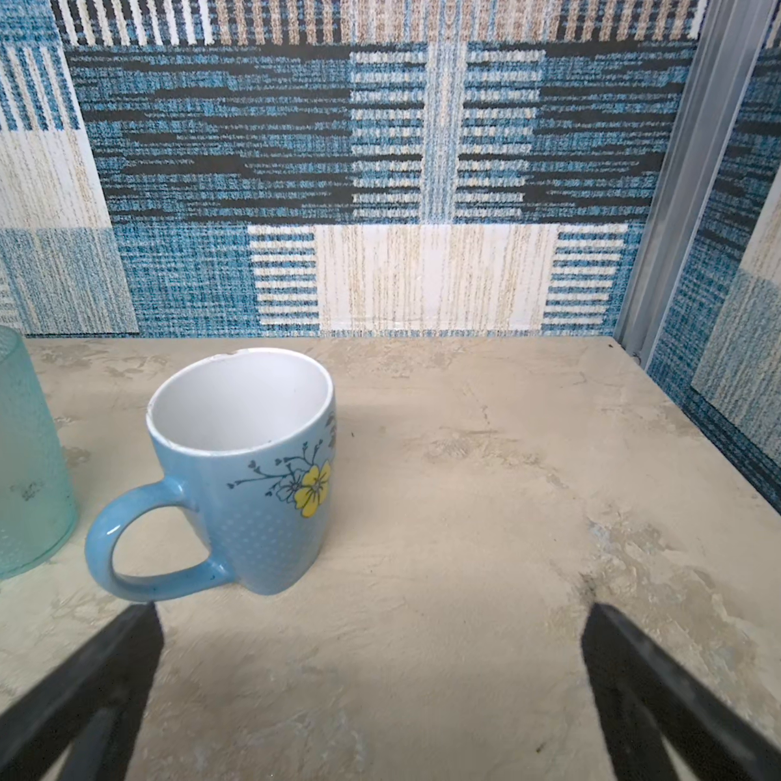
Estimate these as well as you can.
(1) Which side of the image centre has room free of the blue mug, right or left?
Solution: Right
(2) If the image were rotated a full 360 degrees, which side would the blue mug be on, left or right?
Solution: Left
